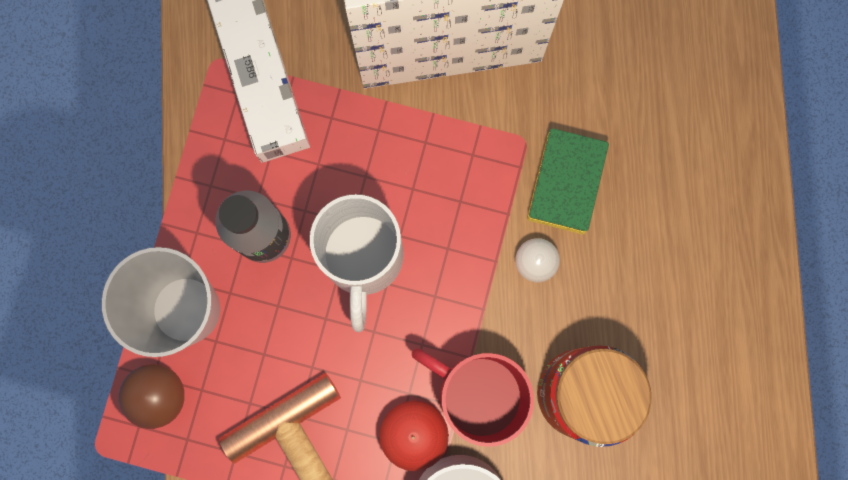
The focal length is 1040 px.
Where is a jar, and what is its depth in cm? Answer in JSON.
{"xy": [595, 395], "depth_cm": 81.0}
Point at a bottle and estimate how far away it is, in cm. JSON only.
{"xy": [253, 226], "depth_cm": 83.8}
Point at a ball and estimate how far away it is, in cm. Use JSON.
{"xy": [537, 260], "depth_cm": 91.6}
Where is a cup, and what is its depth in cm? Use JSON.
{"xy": [159, 303], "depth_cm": 94.8}
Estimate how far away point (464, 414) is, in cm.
93.3
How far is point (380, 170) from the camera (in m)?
0.967
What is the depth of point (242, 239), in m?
0.852
